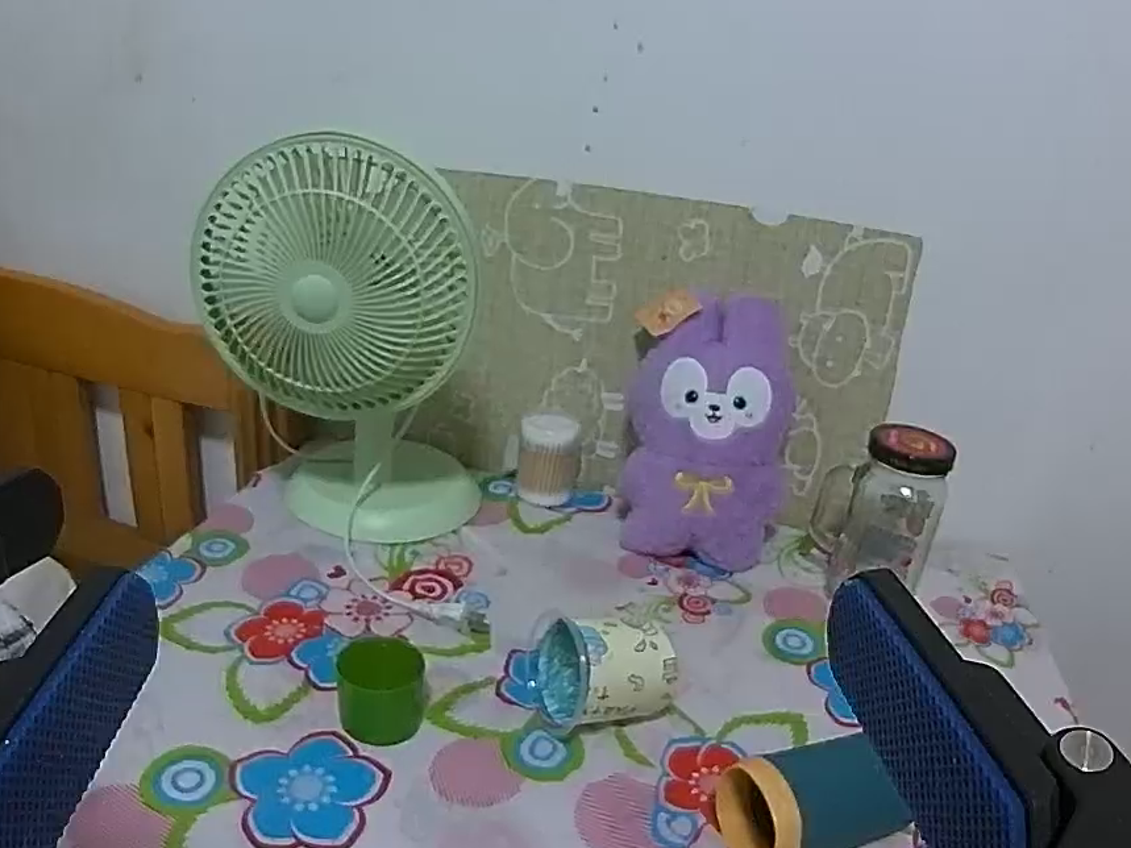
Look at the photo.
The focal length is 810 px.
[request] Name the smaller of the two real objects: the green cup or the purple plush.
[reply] green cup
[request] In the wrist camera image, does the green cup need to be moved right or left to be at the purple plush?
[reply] right
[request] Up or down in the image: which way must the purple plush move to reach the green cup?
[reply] down
